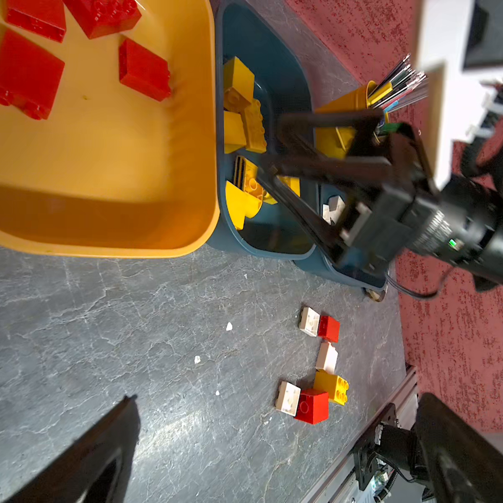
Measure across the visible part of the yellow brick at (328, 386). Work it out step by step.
Real size: about 4.8 cm
Endpoints: (315, 381), (346, 393)
Size in pixels = sqrt((346 - 315)^2 + (393 - 381)^2) = 33 px
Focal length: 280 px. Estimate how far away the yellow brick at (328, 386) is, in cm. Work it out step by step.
Distance = focal length * real size / size in pixels = 280 * 4.8 / 33 = 40.7 cm
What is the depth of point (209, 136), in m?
0.24
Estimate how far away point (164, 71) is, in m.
0.27
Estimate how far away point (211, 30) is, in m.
0.25
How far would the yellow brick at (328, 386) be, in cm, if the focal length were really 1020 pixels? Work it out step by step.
Distance = focal length * real size / size in pixels = 1020 * 4.8 / 33 = 148.4 cm
